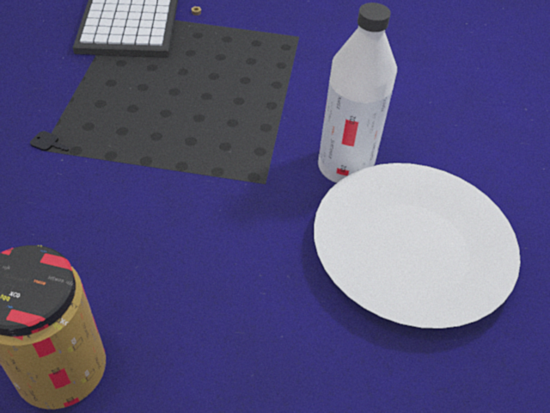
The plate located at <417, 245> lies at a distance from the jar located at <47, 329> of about 39 centimeters.
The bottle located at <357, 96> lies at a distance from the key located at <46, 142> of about 38 centimeters.
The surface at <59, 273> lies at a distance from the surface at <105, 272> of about 17 centimeters.
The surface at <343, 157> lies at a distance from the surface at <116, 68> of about 35 centimeters.
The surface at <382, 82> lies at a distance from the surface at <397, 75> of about 26 centimeters.
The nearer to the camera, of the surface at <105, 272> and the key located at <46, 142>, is the surface at <105, 272>.
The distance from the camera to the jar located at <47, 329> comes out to 46 centimeters.
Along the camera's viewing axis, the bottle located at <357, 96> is 64 centimeters out.
